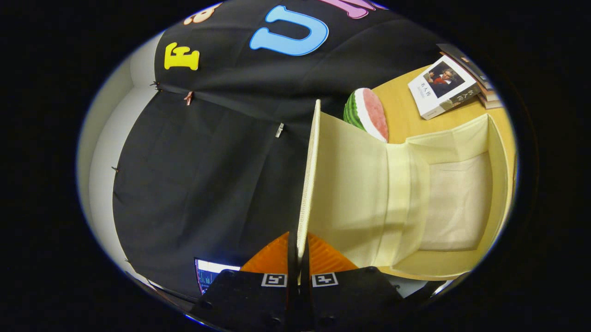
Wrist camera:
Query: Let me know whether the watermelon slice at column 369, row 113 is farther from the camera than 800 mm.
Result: no
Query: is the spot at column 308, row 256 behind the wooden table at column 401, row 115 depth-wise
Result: no
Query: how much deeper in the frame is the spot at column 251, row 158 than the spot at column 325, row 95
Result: 163 mm farther.
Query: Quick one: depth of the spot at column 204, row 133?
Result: 805 mm or so.
